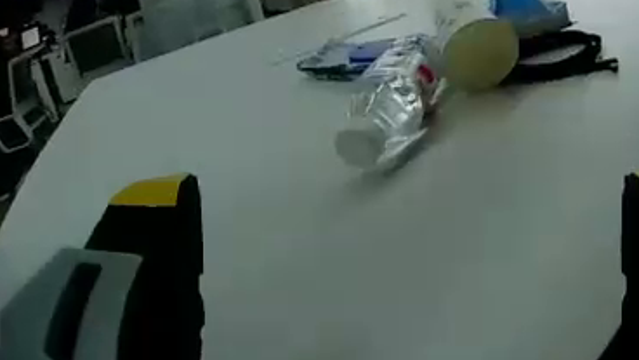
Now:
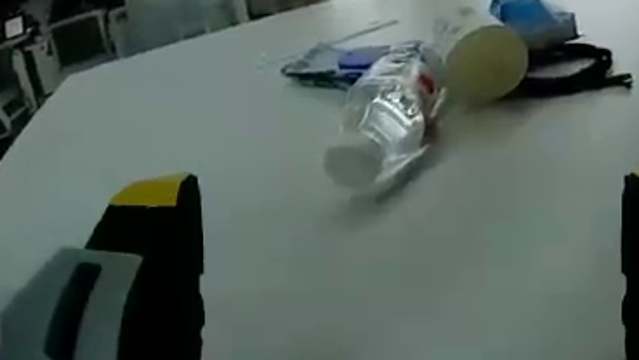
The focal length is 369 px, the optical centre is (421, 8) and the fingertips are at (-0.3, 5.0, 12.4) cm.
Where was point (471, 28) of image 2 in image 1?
[465, 21]
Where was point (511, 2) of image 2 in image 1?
out of view
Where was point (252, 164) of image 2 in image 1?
[269, 153]
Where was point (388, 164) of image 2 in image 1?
[389, 145]
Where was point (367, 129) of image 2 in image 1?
[372, 115]
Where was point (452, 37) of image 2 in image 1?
[448, 30]
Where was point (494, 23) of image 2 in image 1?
[487, 16]
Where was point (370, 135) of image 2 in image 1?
[375, 120]
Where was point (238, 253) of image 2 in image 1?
[246, 242]
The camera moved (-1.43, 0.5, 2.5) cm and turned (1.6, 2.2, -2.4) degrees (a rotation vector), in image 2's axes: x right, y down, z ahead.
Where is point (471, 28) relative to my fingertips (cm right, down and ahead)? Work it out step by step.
In image 1: (465, 21)
Lens distortion: small
Corrected for the turn = (465, 21) rotated by (-1.6, -2.2, 2.4) degrees = (450, 33)
Shift in x = 450 − 471 = -21 px
Pixels from centre = 450 − 421 = 29 px
Depth = (focal length × move right − pixels from centre × move ahead) ÷ shift = (369 × (-1.43) − 29 × 2.5) ÷ (-21) = (-527.67 − 72.5) ÷ (-21) = -600.17 ÷ (-21) = 28.6 cm
Right of the camera = (x − centre x) × depth ÷ focal length = (471 − 421) × 28.6 ÷ 369 = 3.9 cm
Down from the camera = (y − centre y) × depth ÷ focal length = (28 − 8) × 28.6 ÷ 369 = 1.6 cm
From the fingertips = (right, down, depth) − fingertips = (3.9, 1.6, 28.6) − (-0.3, 5.0, 12.4) = (4.2, -3.4, 16.2) cm
Is that point where the fingertips would close? no
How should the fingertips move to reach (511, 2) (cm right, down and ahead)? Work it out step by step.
In image 1: out of view, so can't triangulate
Depth by eye ≈ 36.6 cm
Right of the camera ≈ 9.1 cm
Down from the camera ≈ -0.6 cm
From the fingertips = (right, down, depth) − fingertips = (9.1, -0.6, 36.6) − (-0.3, 5.0, 12.4) = (9.4, -5.6, 24.2) cm
Is that point where the fingertips would close? no
